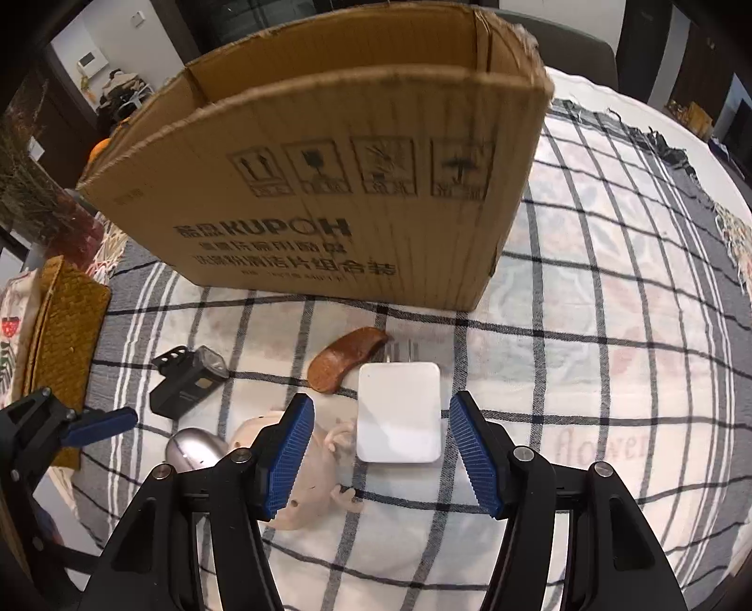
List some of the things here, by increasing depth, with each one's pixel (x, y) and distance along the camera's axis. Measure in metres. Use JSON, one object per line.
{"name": "brown cardboard box", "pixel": [384, 152], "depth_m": 0.070}
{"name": "pink pig toy", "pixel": [316, 485], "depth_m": 0.127}
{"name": "white power adapter", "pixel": [398, 420], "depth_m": 0.144}
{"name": "silver computer mouse", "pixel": [189, 449], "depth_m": 0.145}
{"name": "black bicycle light", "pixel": [190, 376], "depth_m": 0.164}

